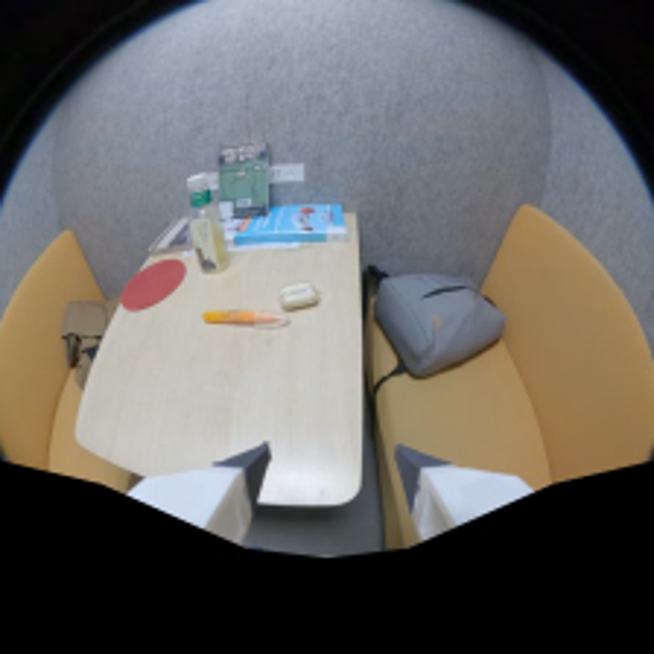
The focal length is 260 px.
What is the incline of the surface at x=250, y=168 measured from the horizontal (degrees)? 74 degrees.
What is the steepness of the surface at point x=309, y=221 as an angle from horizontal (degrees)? 2 degrees.
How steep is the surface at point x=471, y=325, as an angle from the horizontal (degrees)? 51 degrees.
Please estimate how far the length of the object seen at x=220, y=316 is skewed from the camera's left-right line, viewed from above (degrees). 3 degrees.
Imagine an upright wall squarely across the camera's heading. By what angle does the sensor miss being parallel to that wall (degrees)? 47 degrees.
